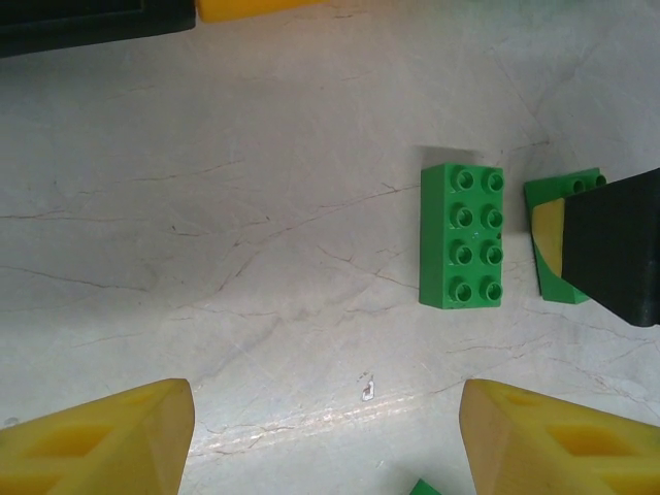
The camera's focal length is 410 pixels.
depth at the point at (156, 241): 155 mm
depth at the point at (517, 325): 211 mm
depth at the longer green lego at (461, 235): 177 mm
depth at the point at (506, 173): 208 mm
depth at the point at (295, 293): 173 mm
depth at the point at (79, 409): 74 mm
the point at (659, 228) depth value: 139 mm
the longer green lego at (461, 235) distance from the point at (517, 325): 71 mm
